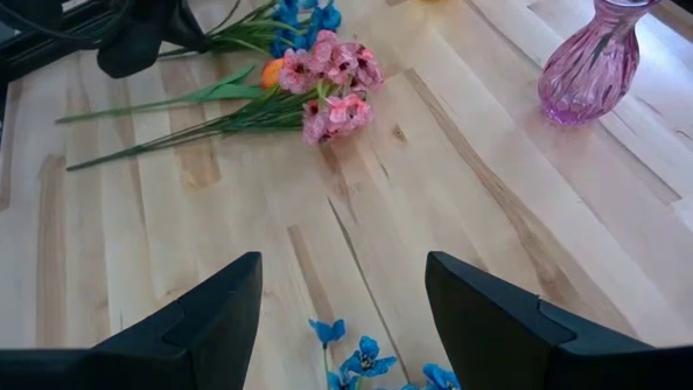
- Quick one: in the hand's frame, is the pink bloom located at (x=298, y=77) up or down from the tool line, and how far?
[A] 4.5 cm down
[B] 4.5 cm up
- B
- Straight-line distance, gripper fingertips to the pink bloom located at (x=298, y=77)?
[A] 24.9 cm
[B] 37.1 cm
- A
